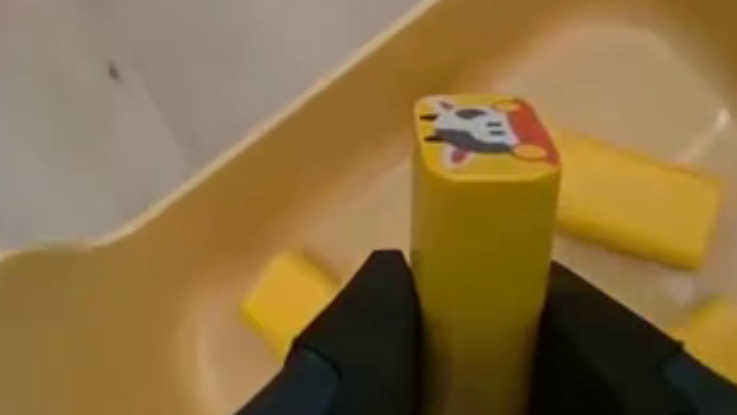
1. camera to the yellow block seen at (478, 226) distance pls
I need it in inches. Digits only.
3.2
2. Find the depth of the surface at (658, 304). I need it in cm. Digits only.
20.9
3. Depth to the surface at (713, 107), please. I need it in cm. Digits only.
20.9
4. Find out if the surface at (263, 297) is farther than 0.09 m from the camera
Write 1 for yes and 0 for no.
1
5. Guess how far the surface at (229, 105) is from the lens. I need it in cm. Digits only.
25.1
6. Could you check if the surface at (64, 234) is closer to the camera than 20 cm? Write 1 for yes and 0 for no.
0
